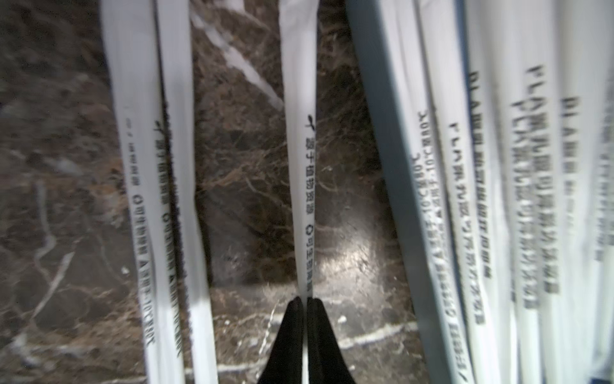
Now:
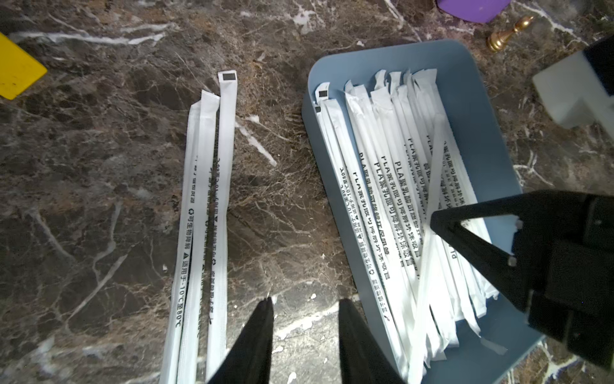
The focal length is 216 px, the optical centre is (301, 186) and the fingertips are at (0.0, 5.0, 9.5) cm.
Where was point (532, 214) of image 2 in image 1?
out of view
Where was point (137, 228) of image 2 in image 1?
[76, 219]
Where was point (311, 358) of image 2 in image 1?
out of view
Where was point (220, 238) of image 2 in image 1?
[188, 241]
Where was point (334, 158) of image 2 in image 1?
[409, 89]
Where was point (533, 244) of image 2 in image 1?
out of view
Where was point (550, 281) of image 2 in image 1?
out of view
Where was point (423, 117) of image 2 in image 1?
out of view
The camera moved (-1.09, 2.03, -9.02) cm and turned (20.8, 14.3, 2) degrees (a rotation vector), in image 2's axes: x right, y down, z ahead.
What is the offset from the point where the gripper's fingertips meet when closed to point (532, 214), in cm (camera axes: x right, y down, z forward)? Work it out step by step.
In image 1: out of view, so can't triangulate
Depth ≈ 11.0 cm
Right of the camera = (x - centre x) · depth / focal length = (532 - 301) · 11.0 / 216 = 11.8 cm
Down from the camera = (y - centre y) · depth / focal length = (214 - 186) · 11.0 / 216 = 1.4 cm
From the fingertips = (right, down, depth) - fingertips = (11.8, 1.4, 11.0) - (0.0, 5.0, 9.5) = (11.8, -3.6, 1.5) cm
Between the fingers? no
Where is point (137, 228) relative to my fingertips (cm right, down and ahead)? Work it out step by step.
In image 1: (76, 219)
Lens distortion: small
Without the rotation = (76, 219) rotated by (-20.8, -14.3, -2) degrees = (-148, 363)
Parallax in x = -148 - 137 = -285 px
Pixels from centre = -148 - 301 = -449 px
Depth = (focal length · move right - pixels from centre · move ahead) / parallax = (216 · (-1.09) - (-449) · (-9.02)) / (-285) = (-235.44 - 4049.98) / (-285) = -4285.42 / (-285) = 15.0 cm
Right of the camera = (x - centre x) · depth / focal length = (137 - 301) · 15.0 / 216 = -11.4 cm
Down from the camera = (y - centre y) · depth / focal length = (228 - 186) · 15.0 / 216 = 2.9 cm
From the fingertips = (right, down, depth) - fingertips = (-11.4, 2.9, 15.0) - (0.0, 5.0, 9.5) = (-11.4, -2.1, 5.5) cm
Between the fingers? no
